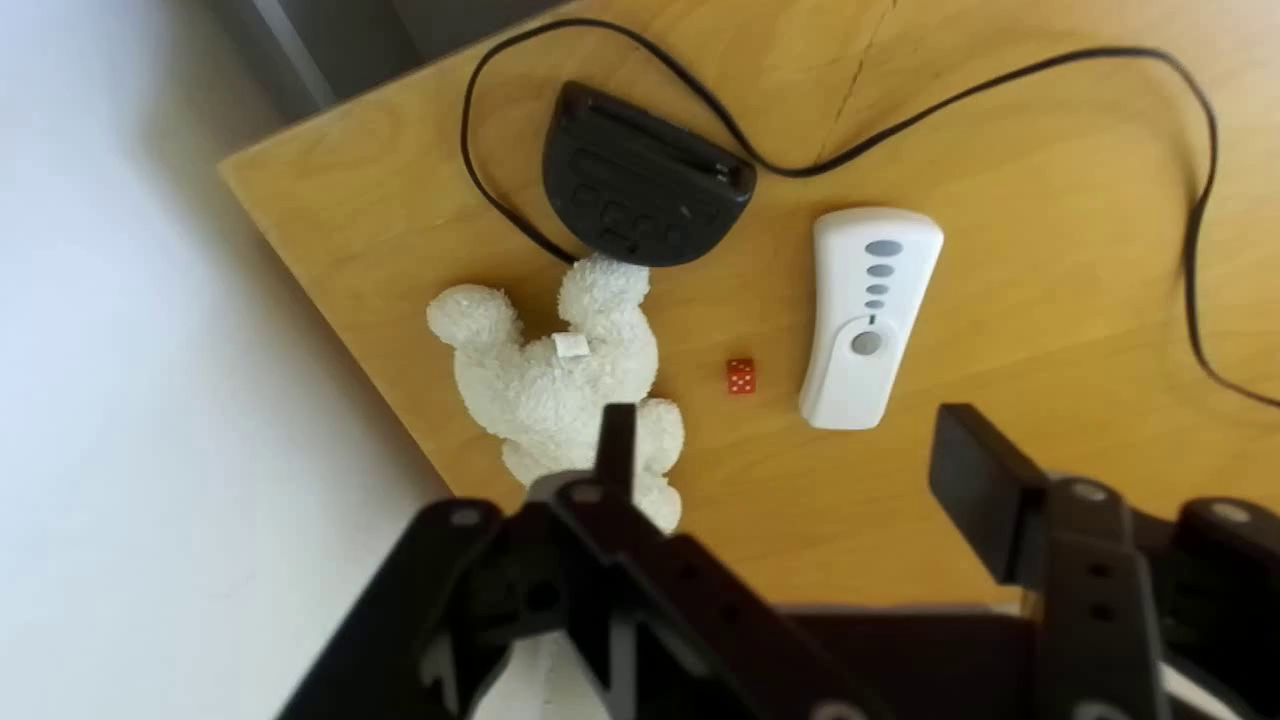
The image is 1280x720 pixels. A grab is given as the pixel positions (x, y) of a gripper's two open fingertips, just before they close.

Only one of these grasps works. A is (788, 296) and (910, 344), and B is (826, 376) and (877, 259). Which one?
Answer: A

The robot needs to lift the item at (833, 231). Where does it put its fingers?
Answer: [[779, 316], [936, 294]]

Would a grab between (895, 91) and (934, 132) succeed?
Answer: Yes

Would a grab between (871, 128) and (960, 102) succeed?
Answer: No

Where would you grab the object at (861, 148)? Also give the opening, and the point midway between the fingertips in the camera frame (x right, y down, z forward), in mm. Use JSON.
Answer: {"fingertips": [[894, 85], [917, 152]], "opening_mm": 36, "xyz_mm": [125, -116, 350]}

